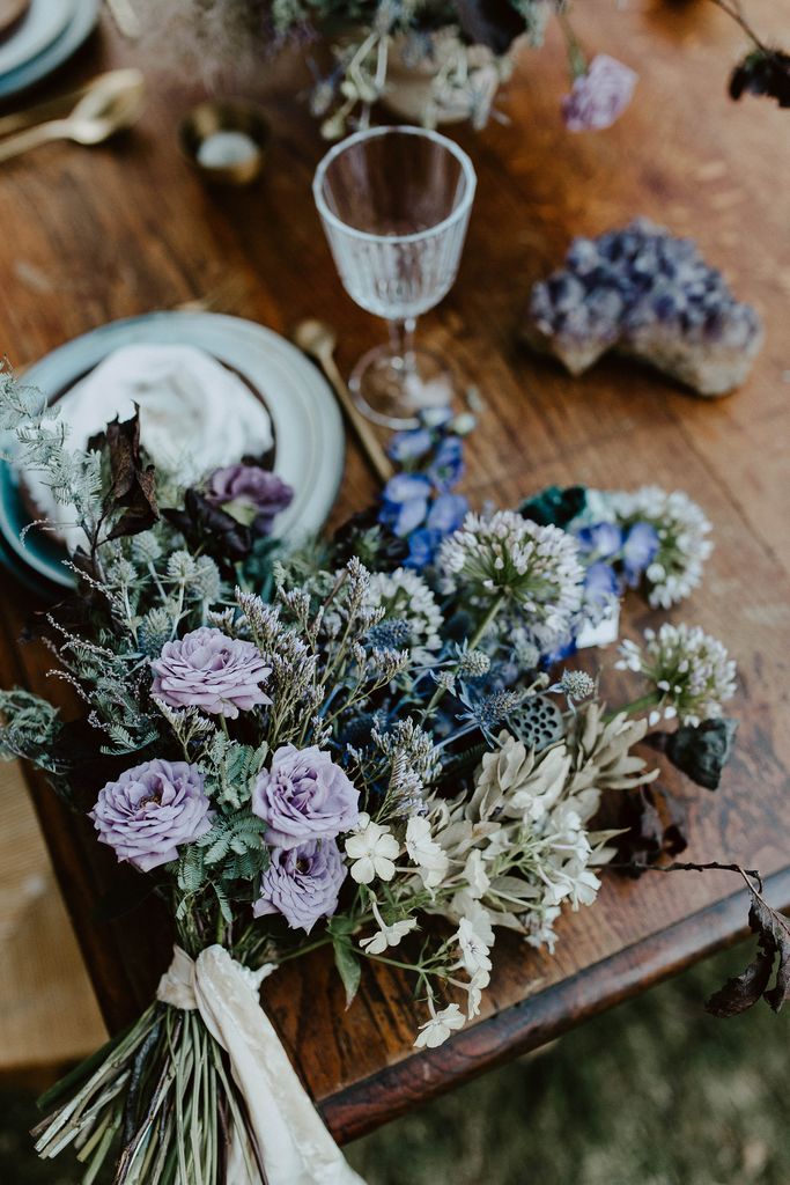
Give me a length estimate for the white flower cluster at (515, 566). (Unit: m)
Approximately 0.060 metres.

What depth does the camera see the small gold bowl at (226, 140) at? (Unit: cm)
Approximately 86.5 centimetres.

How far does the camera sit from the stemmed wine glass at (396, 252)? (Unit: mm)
Approximately 721 millimetres.

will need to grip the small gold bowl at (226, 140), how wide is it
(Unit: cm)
Approximately 5.2 centimetres.

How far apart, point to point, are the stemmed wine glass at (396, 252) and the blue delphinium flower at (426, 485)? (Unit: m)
Approximately 0.117 metres.

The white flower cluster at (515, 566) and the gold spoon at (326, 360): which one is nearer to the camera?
The white flower cluster.

